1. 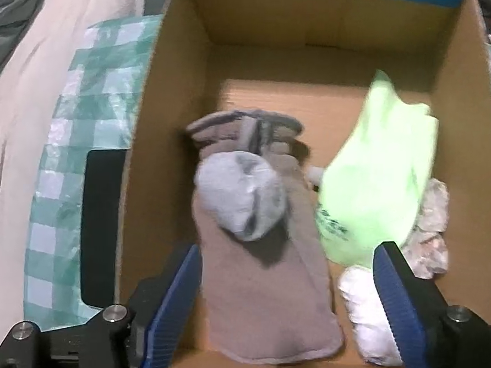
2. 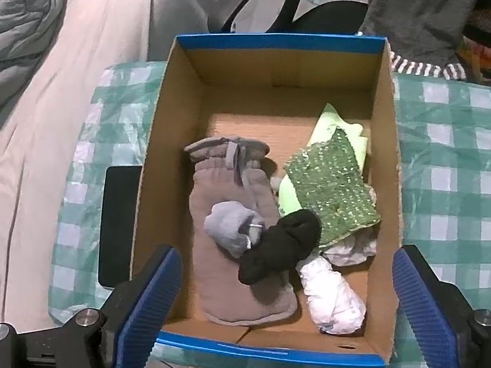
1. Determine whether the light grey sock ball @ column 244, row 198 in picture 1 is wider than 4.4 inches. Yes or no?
No
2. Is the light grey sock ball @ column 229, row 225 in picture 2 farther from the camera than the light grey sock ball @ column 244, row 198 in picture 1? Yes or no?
Yes
